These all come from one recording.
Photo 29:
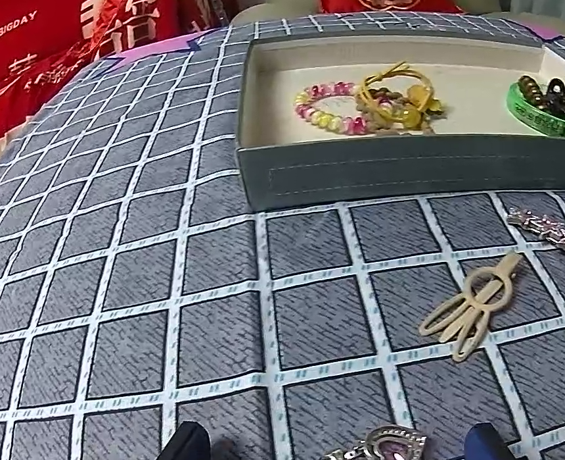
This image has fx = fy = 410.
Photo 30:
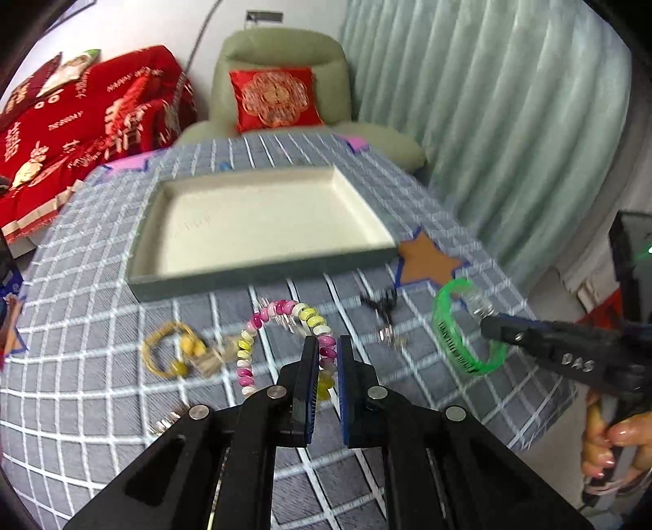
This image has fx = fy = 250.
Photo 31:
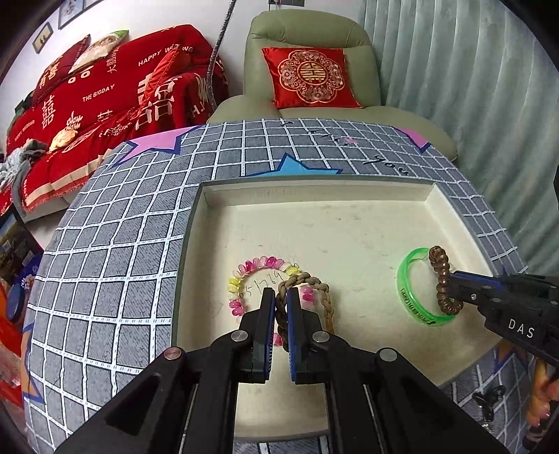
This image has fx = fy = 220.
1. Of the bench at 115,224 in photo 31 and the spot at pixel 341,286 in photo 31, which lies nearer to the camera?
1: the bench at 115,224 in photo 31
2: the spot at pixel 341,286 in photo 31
2
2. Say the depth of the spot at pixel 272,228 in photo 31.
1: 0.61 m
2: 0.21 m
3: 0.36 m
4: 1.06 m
2
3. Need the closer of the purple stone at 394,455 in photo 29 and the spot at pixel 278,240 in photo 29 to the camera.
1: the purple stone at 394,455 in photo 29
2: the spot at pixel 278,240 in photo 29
1
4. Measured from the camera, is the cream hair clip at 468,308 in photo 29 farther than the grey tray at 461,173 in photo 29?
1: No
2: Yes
1
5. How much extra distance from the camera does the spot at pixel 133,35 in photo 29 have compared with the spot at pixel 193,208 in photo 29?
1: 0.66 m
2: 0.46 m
1
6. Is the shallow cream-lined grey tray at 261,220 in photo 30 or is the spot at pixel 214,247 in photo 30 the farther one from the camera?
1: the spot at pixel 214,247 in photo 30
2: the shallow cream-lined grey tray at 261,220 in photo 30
2
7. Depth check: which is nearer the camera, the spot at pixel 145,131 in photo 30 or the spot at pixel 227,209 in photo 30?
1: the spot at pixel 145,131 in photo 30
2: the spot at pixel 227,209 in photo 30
2
